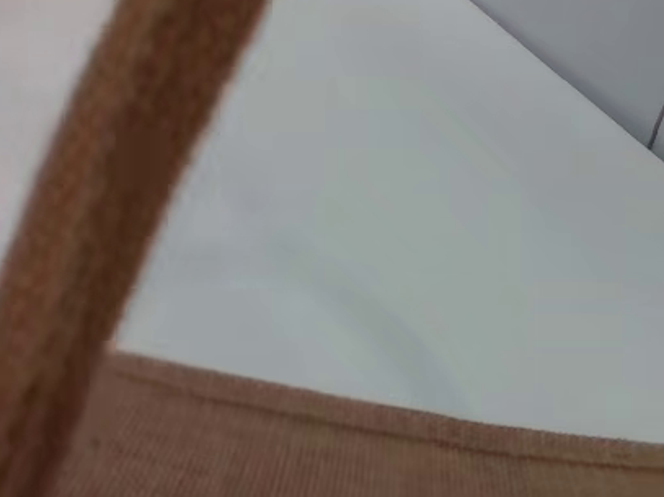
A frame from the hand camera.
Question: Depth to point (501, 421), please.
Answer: Depth: 36.6 cm.

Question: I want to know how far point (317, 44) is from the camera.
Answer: Estimated at 56.0 cm.

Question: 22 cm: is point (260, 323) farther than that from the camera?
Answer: Yes

